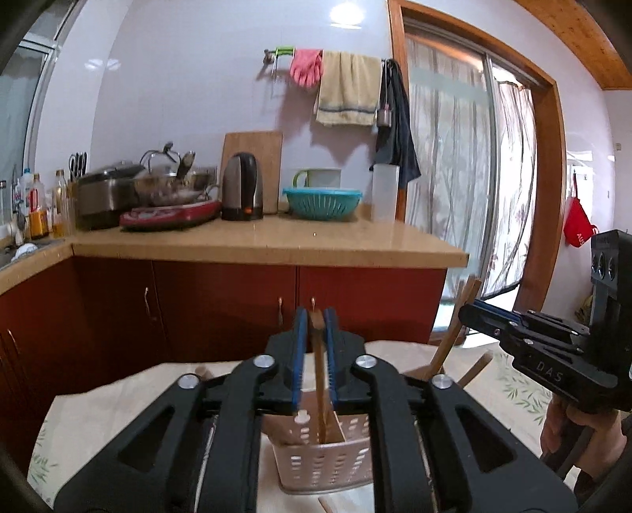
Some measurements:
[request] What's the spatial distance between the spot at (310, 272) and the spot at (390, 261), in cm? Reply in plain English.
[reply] Straight-line distance, the spot at (310, 272) to the spot at (390, 261): 17.1 cm.
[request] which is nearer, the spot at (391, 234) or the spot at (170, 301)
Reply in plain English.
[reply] Between the spot at (391, 234) and the spot at (170, 301), the one more in the foreground is the spot at (170, 301).
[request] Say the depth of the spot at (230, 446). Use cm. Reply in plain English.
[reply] The distance between the lens and the spot at (230, 446) is 4.3 cm.
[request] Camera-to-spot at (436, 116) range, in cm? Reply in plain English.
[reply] Relative to the camera, the spot at (436, 116) sits at a depth of 111.4 cm.
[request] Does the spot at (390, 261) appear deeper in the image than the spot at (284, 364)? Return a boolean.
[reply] true
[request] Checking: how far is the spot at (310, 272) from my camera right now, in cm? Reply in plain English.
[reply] The spot at (310, 272) sits 51.7 cm from the camera.
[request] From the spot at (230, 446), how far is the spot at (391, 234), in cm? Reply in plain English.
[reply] Measured point to point, the spot at (230, 446) and the spot at (391, 234) are 66.7 cm apart.
